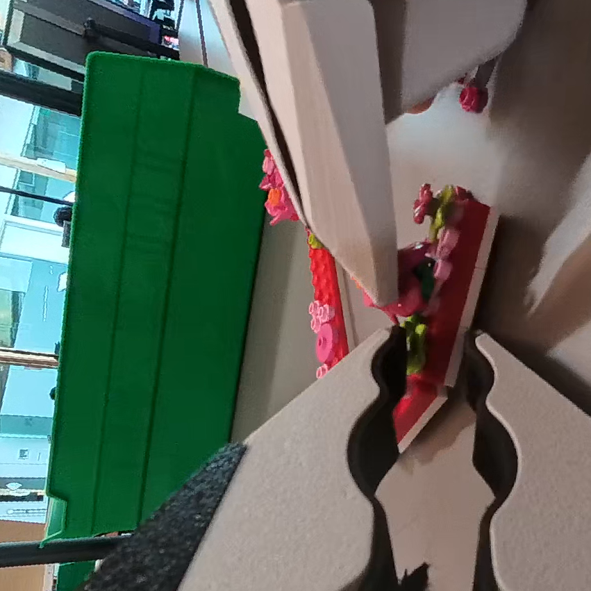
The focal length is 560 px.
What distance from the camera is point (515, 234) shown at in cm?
14.1

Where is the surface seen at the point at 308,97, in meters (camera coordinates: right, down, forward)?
(0.004, -0.034, 0.112)

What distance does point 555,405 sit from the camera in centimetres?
9.4

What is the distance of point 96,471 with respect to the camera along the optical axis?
1.199 feet

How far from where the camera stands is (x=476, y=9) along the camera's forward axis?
0.12 meters

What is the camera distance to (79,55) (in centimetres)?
163.1

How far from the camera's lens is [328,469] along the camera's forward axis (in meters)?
0.09

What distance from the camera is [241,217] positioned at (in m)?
0.38

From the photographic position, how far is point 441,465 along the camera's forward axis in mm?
153

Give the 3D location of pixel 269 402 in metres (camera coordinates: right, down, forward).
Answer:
(-0.012, 0.064, 0.324)

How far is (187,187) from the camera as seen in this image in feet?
1.20
